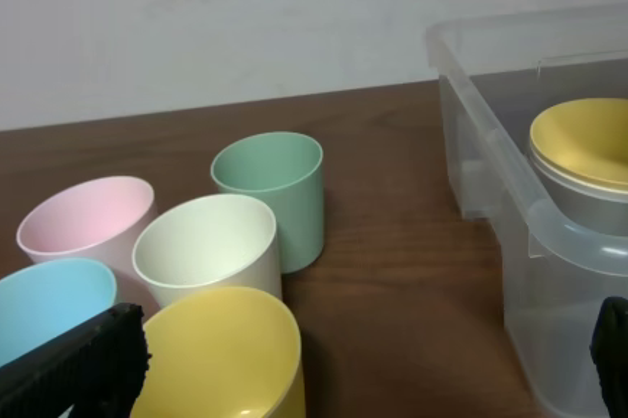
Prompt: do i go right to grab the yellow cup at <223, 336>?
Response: No.

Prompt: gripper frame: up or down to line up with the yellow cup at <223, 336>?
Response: Move down.

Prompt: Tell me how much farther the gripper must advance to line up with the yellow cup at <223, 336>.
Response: Something like 3.7 in.

